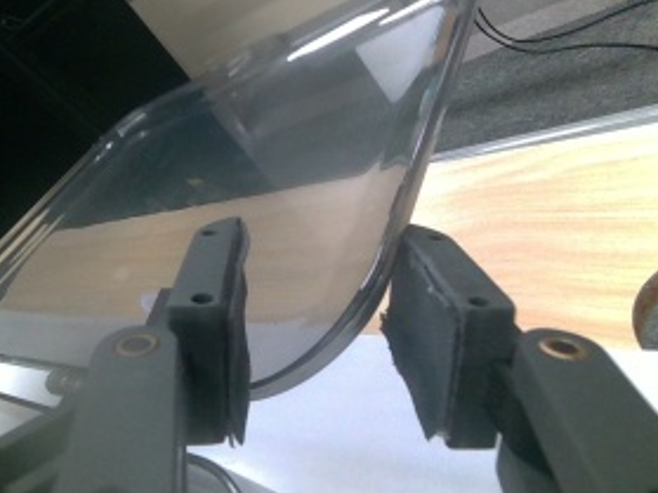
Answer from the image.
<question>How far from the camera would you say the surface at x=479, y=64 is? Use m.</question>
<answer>1.331 m</answer>
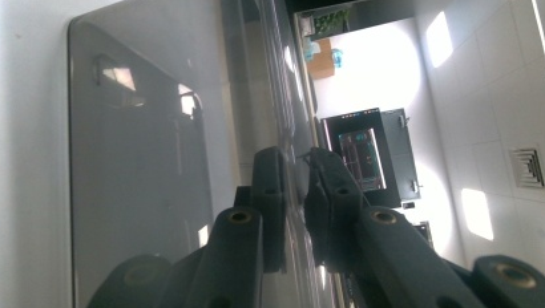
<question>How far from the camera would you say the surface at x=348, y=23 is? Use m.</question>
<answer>4.396 m</answer>
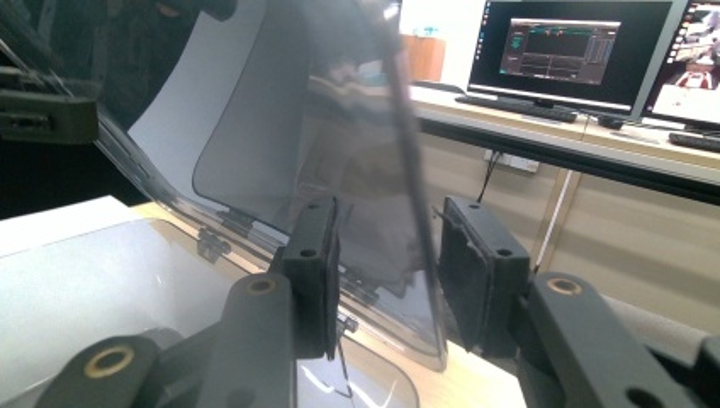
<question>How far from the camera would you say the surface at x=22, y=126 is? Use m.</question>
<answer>0.181 m</answer>
